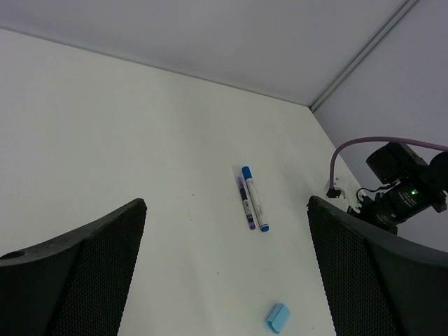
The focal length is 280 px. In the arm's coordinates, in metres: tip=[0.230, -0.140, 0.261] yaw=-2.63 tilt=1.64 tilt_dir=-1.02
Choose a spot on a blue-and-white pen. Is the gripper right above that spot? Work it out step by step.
Blue-and-white pen: pixel (263, 224)
Spot straight below the gripper: (118, 322)
Error right in the picture ~ 0.207 m
Error up in the picture ~ 0.187 m
Picture right, in the arm's axes = (cos(yaw), sin(yaw)) = (cos(-2.63), sin(-2.63)) = (-0.872, -0.490)
Picture up, in the arm's axes = (-sin(yaw), cos(yaw)) = (0.490, -0.872)
Move = error right * picture right + error up * picture up = 0.207 * (-0.872, -0.490) + 0.187 * (0.490, -0.872) = (-0.089, -0.264) m
Target = tip + move = (0.230, -0.140) + (-0.089, -0.264) = (0.141, -0.404) m
Length of the move = sqrt((-0.089)**2 + (-0.264)**2) = 0.279 m
Lined up (within 0.02 m)? 0.279 >= 0.02, so no
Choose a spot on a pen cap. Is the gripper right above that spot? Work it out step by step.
Pen cap: pixel (246, 171)
Spot straight below the gripper: (118, 322)
Error right in the picture ~ 0.175 m
Error up in the picture ~ 0.301 m
Picture right, in the arm's axes = (cos(yaw), sin(yaw)) = (cos(-2.63), sin(-2.63)) = (-0.872, -0.490)
Picture up, in the arm's axes = (-sin(yaw), cos(yaw)) = (0.490, -0.872)
Move = error right * picture right + error up * picture up = 0.175 * (-0.872, -0.490) + 0.301 * (0.490, -0.872) = (-0.005, -0.348) m
Target = tip + move = (0.230, -0.140) + (-0.005, -0.348) = (0.225, -0.488) m
Length of the move = sqrt((-0.005)**2 + (-0.348)**2) = 0.348 m
Lined up (within 0.02 m)? 0.348 >= 0.02, so no
